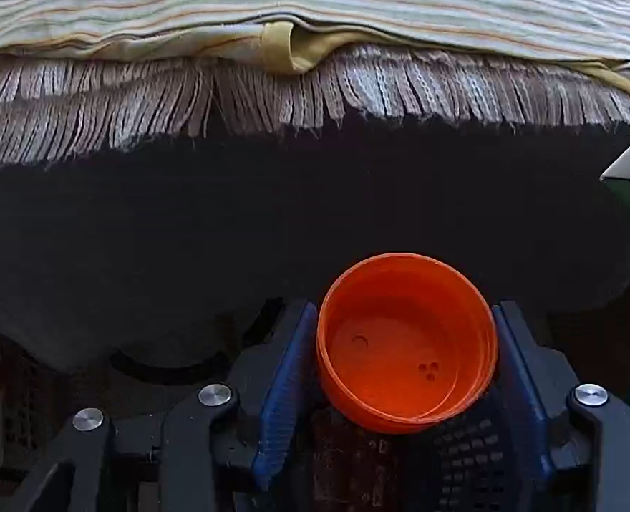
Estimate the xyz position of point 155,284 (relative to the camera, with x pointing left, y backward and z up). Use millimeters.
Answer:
(82, -216, -16)

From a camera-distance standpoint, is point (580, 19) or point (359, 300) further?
point (580, 19)

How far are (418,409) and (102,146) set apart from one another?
124 millimetres

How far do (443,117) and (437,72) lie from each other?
0.019 metres

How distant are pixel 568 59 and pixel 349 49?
0.314ft

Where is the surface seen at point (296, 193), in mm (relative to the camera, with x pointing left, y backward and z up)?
(7, -161, 23)

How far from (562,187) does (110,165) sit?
197mm

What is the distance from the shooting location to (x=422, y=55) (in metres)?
0.140

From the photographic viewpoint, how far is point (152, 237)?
17.4 cm

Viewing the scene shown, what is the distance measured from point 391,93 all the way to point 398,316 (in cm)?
7.0

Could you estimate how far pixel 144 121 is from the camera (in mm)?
128

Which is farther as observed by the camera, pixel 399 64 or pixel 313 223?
pixel 313 223

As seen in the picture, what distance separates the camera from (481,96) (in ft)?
0.457

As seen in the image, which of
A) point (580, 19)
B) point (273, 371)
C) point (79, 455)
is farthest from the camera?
point (580, 19)

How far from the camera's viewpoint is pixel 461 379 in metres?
0.114

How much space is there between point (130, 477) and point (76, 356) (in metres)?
0.263

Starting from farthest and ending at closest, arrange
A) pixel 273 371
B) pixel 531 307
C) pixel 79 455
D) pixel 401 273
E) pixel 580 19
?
pixel 531 307, pixel 580 19, pixel 401 273, pixel 273 371, pixel 79 455

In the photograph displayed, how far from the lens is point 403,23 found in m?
0.140

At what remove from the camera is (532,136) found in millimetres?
152

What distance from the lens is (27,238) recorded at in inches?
6.17

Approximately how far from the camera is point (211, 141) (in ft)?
0.435

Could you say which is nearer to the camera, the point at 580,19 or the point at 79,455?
the point at 79,455

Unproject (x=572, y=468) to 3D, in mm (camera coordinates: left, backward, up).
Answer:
(-43, -62, -40)
